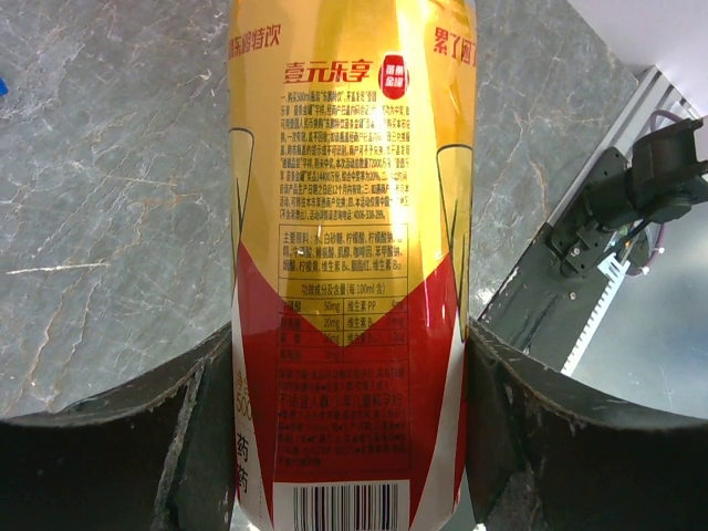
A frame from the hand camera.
<question>What distance separates the point at (x=591, y=146) from the camera?
(a) 58.7 cm
(b) 15.7 cm
(c) 30.4 cm
(d) 8.1 cm</question>
<answer>a</answer>
<question>What's the camera's distance to the point at (x=196, y=351)?
(a) 10.7 cm
(b) 6.7 cm</question>
<answer>a</answer>
<question>Of the point at (x=324, y=167) and the point at (x=105, y=440), which is a longer way from the camera?
(a) the point at (x=105, y=440)
(b) the point at (x=324, y=167)</question>
<answer>b</answer>
<question>i need the depth for the point at (x=32, y=30)
(a) 53.9 cm
(b) 37.3 cm</question>
<answer>b</answer>
<question>what is distance of the point at (x=481, y=444) to the camera
(a) 17.7 cm
(b) 10.9 cm</question>
<answer>b</answer>
<question>depth of the point at (x=349, y=22)
(a) 14.2 cm
(b) 9.0 cm</question>
<answer>b</answer>
<question>What's the as-the-crow-flies distance from the point at (x=591, y=146) to the point at (x=349, y=22)?
(a) 30.3 cm
(b) 118.9 cm
(c) 60.0 cm
(d) 15.3 cm</question>
<answer>c</answer>
<question>Taking depth into account, what's the distance between the point at (x=324, y=167) and the point at (x=196, y=351)?
(a) 10.4 cm
(b) 5.5 cm</question>
<answer>b</answer>
